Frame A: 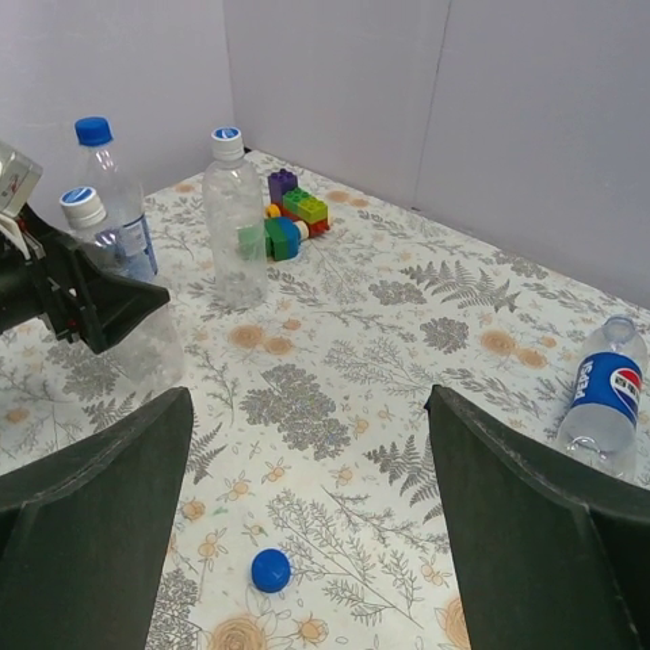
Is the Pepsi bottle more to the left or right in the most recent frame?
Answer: right
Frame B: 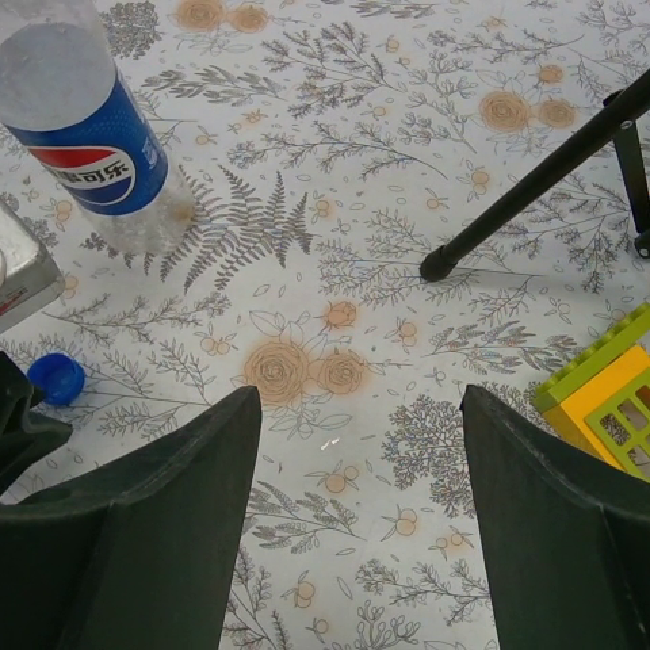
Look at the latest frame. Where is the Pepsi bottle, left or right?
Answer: left
